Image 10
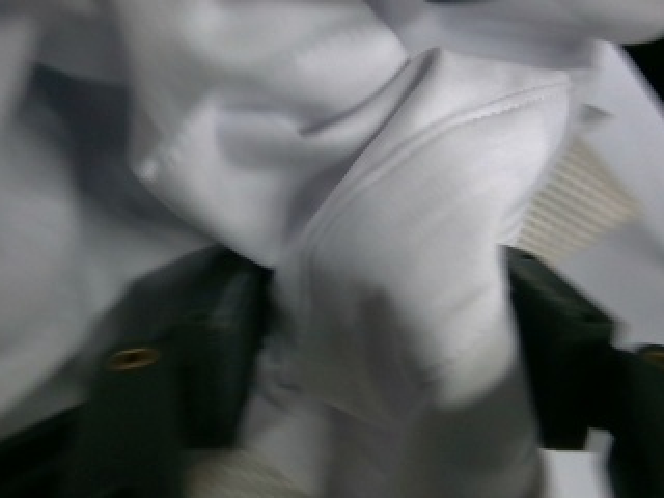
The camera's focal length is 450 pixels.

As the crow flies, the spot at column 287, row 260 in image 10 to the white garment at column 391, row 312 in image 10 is 2.4 centimetres.
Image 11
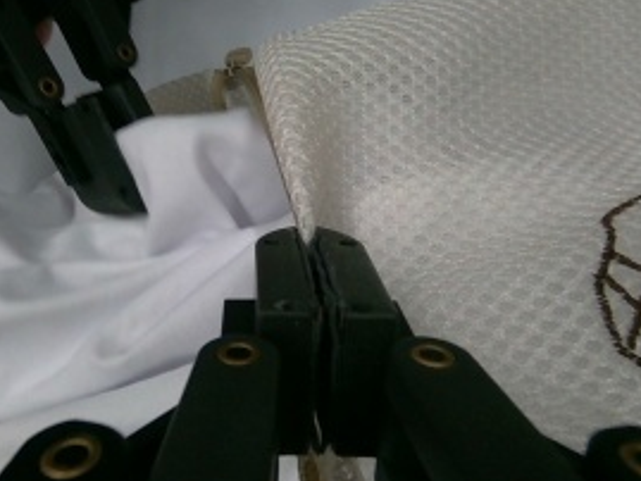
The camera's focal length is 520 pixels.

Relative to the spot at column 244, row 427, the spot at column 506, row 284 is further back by 13.3 centimetres.
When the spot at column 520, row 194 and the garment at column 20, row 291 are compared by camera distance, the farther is the spot at column 520, row 194.
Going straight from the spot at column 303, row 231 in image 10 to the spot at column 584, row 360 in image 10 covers 5.1 centimetres.
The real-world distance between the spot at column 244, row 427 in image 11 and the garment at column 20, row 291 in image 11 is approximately 15.1 centimetres.
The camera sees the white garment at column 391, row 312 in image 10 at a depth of 7.9 centimetres.
